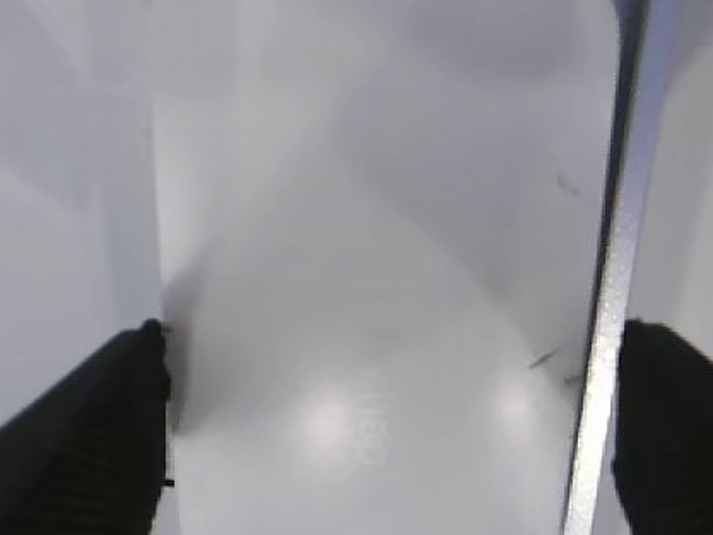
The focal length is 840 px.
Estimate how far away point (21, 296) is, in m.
0.149
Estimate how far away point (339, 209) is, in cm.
10.7
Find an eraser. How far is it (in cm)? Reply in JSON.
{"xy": [378, 255], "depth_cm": 10.9}
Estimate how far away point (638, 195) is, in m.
0.147
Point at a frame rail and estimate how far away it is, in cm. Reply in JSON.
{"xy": [626, 223], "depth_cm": 14.7}
